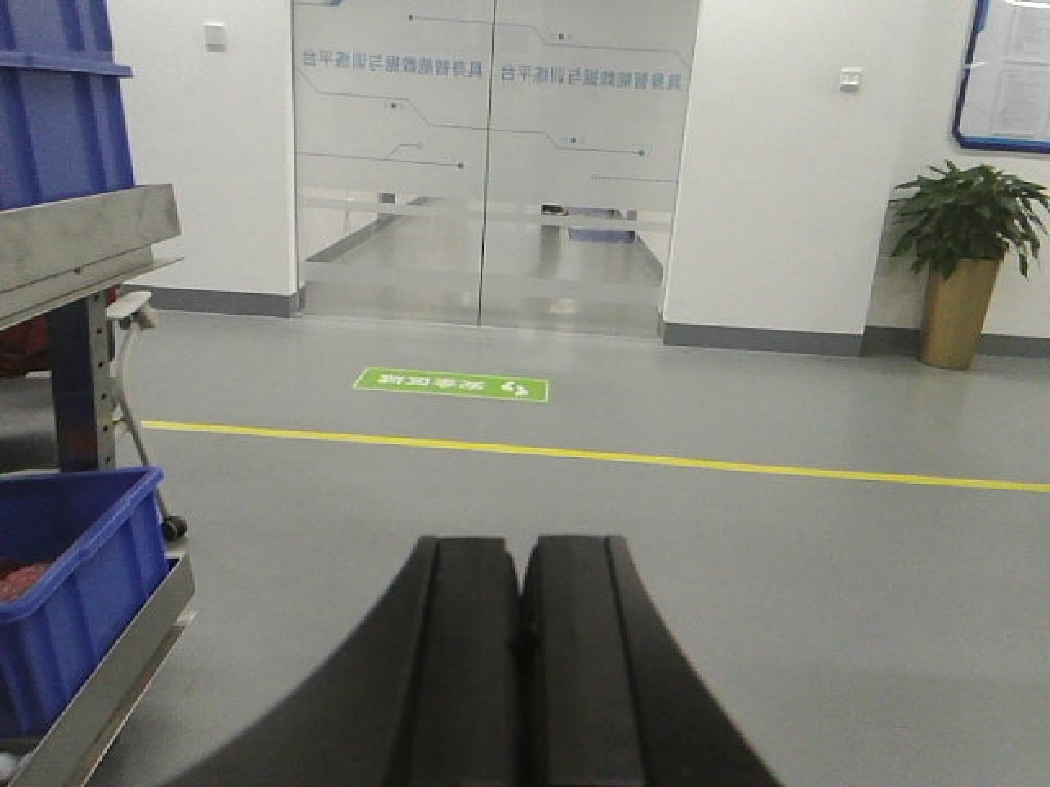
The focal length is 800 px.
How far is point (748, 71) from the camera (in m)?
3.69
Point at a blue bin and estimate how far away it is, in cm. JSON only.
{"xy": [74, 574], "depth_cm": 93.6}
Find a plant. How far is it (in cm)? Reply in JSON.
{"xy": [960, 246], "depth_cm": 368.4}
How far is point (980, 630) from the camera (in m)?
1.79
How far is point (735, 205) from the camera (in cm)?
384.1
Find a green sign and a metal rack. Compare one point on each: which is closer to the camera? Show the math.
Green sign: at (451, 386), depth ≈ 319.5 cm
Metal rack: at (82, 246), depth ≈ 86.4 cm
Compare the depths: 86.4 < 319.5
Closer to the camera: metal rack
